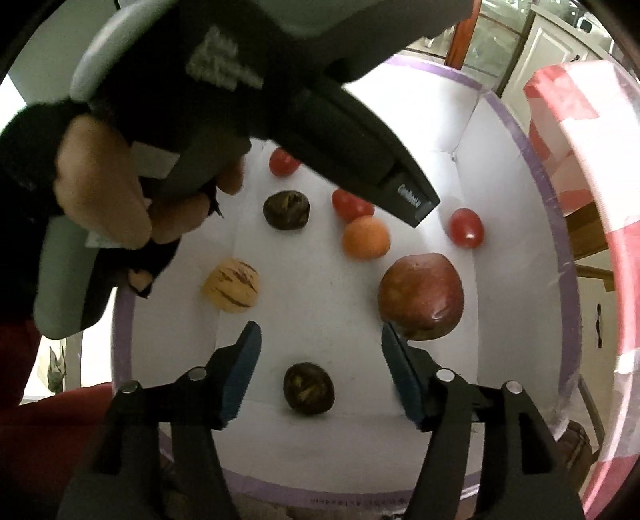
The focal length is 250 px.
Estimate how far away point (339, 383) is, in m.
0.18
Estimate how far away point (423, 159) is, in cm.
24.6
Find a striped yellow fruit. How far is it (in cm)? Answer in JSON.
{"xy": [231, 284], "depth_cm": 16.7}
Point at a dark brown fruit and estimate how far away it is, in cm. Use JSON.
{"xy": [308, 388], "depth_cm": 15.4}
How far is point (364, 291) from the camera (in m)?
0.20
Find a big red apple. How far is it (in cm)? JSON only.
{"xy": [421, 296], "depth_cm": 14.0}
